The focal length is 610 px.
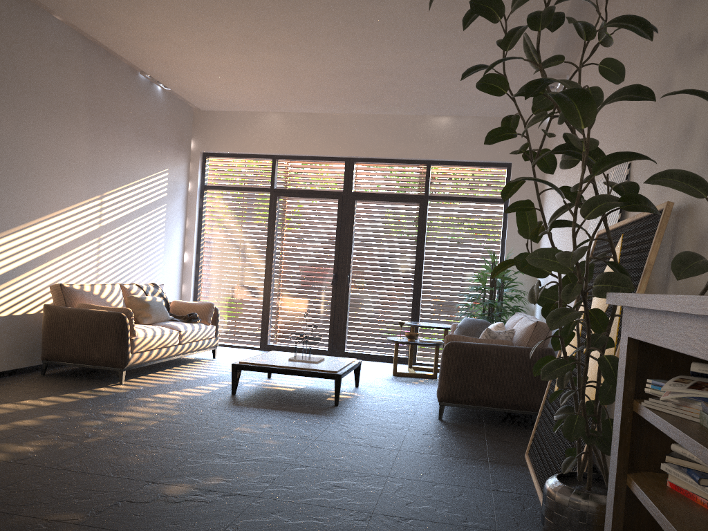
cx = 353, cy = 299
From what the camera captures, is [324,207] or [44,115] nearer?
[44,115]

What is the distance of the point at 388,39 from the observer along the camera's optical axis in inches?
226

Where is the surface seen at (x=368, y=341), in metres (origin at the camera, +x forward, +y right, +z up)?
(8.93, 0.22, -0.61)

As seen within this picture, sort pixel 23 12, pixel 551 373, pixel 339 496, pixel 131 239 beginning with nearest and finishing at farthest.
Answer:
1. pixel 551 373
2. pixel 339 496
3. pixel 23 12
4. pixel 131 239

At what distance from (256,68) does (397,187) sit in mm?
2796

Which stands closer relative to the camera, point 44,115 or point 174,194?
point 44,115

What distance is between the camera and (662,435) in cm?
192

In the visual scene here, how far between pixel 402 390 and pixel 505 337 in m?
1.49

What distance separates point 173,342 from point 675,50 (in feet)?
17.8

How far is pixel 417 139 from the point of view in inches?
338

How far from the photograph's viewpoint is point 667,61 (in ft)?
10.2

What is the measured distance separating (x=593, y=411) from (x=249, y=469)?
1991 mm

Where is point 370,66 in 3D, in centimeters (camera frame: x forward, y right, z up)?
(648, 17, 247)

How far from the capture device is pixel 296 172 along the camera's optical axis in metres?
9.08

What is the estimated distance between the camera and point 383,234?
349 inches

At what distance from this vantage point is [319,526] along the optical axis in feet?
9.31

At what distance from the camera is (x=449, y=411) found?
224 inches

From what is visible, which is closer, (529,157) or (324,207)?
(529,157)

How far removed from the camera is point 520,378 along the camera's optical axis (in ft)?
16.8

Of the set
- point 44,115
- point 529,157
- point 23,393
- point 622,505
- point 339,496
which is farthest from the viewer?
point 44,115

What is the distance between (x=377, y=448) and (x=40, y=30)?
16.7ft

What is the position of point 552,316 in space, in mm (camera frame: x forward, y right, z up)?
(2171, 703, -61)

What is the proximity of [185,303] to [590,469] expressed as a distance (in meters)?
6.24
